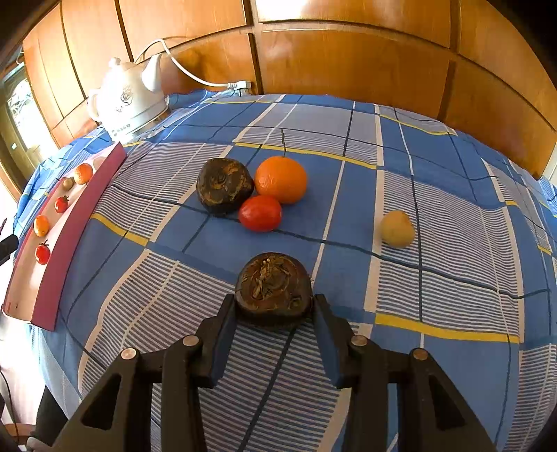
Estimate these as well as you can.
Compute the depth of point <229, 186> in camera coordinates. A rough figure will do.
16 cm.
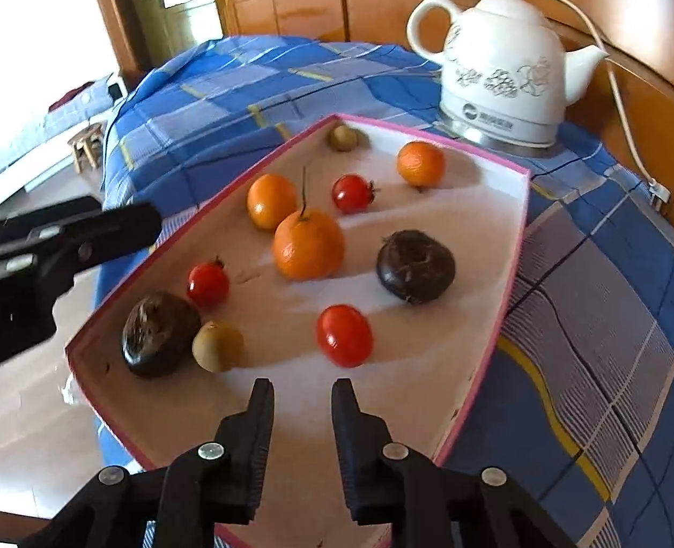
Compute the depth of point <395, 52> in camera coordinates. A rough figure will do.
56 cm.
